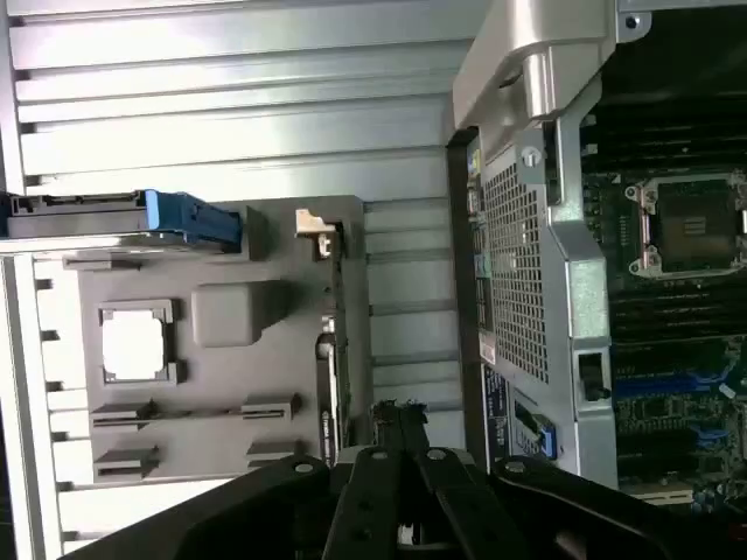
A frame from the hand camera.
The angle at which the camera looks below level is 90°.
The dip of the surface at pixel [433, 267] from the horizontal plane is 0°.
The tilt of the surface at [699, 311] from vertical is 89°.
